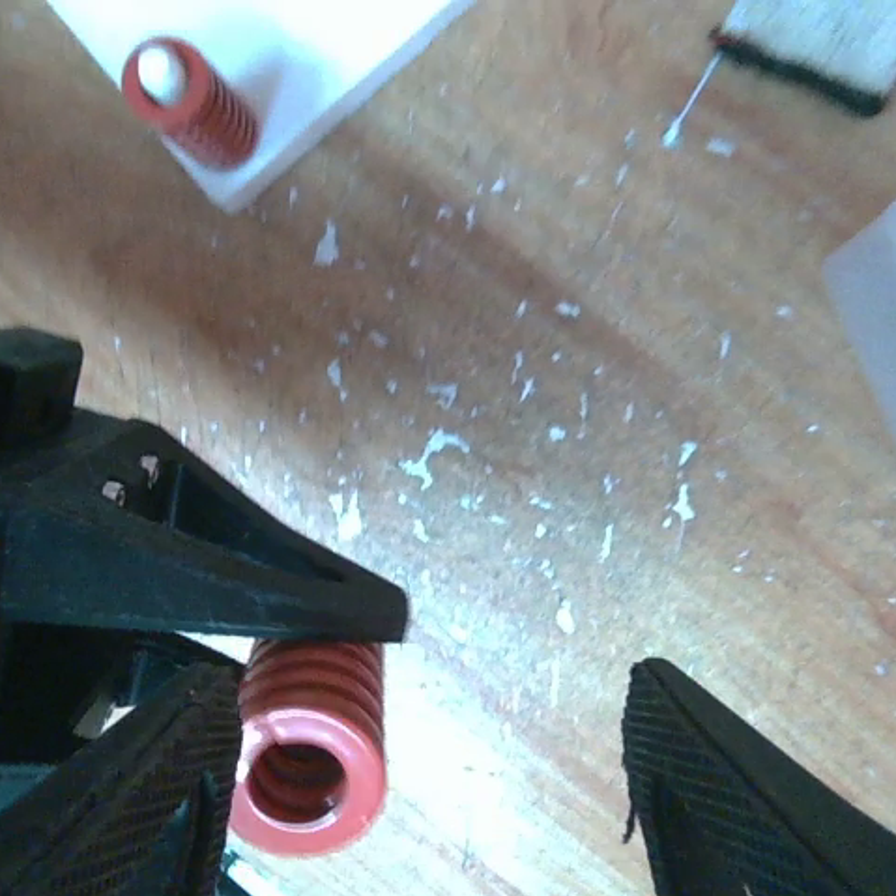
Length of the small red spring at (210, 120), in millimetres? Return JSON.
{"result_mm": 55}
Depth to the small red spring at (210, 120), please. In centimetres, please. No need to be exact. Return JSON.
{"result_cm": 24}
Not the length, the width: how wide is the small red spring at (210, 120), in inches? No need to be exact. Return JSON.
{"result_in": 1}
